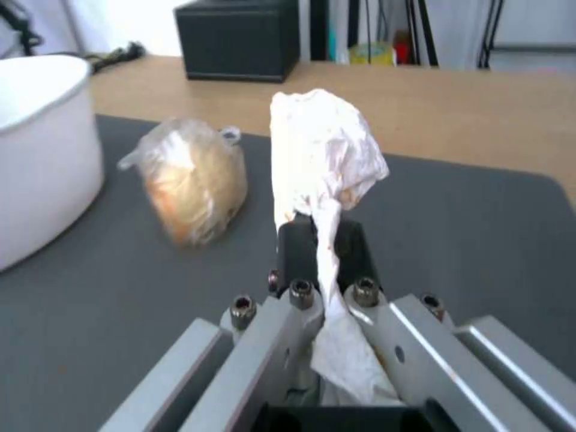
Which one's further back, point column 138, row 339 or point column 427, row 132? Format: JSON
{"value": "point column 427, row 132"}
Which one's further back, point column 234, row 242 or point column 259, row 24? Format: JSON
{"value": "point column 259, row 24"}
Which one's further back, point column 552, row 27 or point column 186, row 279? Format: JSON
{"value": "point column 552, row 27"}
What is the distance between point column 552, row 27 and point column 186, row 279, measured point to point in centimetres? Format: JSON
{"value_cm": 295.6}
Range to point column 234, row 215 in centimetres? Format: JSON
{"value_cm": 25.0}
